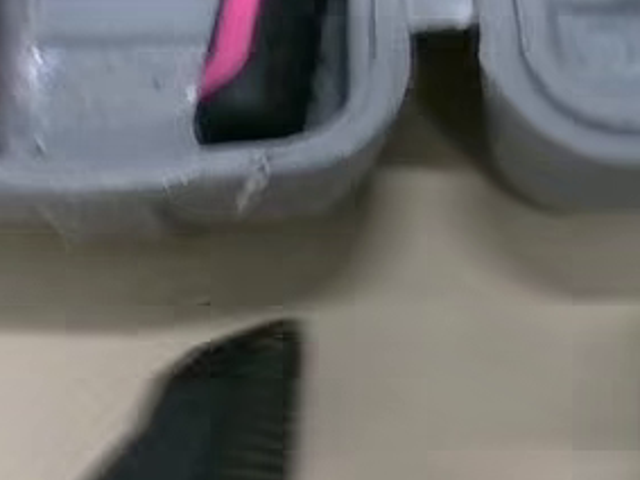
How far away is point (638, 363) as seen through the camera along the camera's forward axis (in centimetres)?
10.2

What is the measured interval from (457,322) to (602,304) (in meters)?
0.018

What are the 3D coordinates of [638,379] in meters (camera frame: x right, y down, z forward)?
(0.038, 0.017, 0.101)

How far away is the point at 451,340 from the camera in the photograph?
0.346 feet

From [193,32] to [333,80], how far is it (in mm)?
23

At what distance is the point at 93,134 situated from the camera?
0.112 metres

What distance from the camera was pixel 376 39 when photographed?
9.6cm

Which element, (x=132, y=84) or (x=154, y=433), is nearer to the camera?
(x=154, y=433)

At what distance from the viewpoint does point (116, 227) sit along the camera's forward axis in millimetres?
98

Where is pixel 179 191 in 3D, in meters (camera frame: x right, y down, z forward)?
(-0.014, -0.005, 0.090)

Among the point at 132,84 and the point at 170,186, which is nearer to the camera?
the point at 170,186

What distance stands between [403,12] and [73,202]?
40 millimetres

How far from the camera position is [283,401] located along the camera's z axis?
98 millimetres

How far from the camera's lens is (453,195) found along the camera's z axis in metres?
0.112

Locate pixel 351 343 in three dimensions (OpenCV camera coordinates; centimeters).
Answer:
(0.4, 1.2, 10.6)

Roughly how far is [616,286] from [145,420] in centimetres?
5.8

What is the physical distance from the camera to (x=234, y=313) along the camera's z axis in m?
0.107

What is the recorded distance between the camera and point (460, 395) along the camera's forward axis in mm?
103

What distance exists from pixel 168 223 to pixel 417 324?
0.104ft
